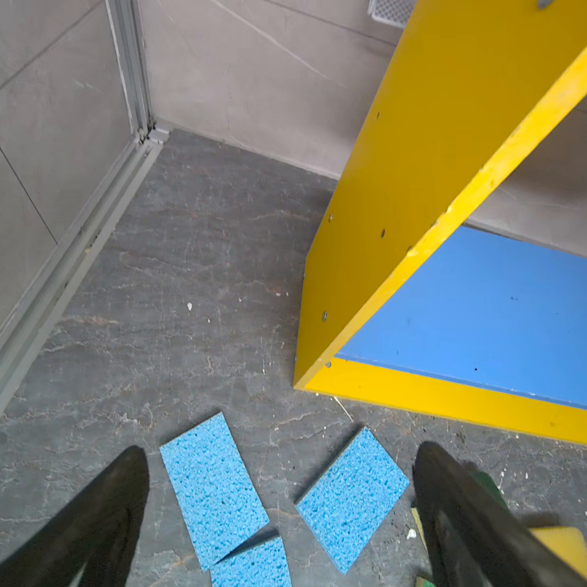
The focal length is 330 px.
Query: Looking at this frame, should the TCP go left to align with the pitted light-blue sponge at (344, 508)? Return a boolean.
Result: False
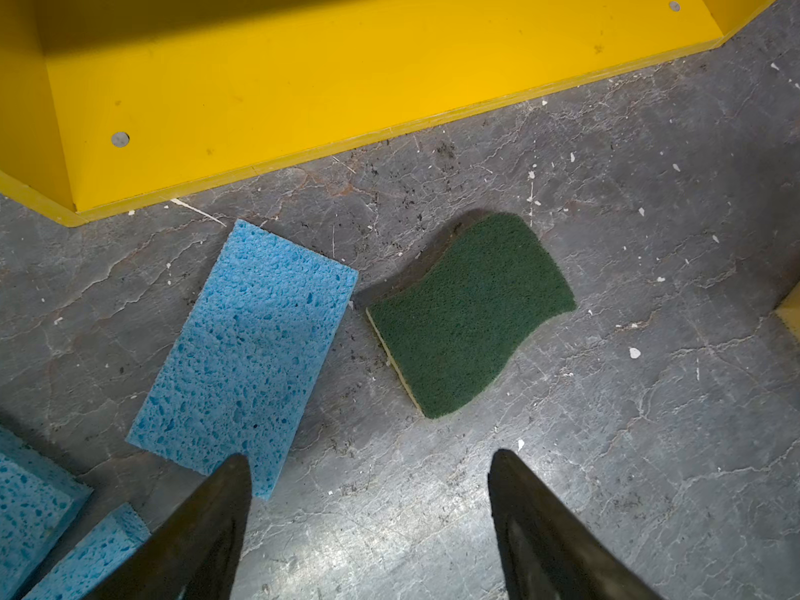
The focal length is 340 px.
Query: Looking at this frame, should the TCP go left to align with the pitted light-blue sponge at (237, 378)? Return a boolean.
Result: True
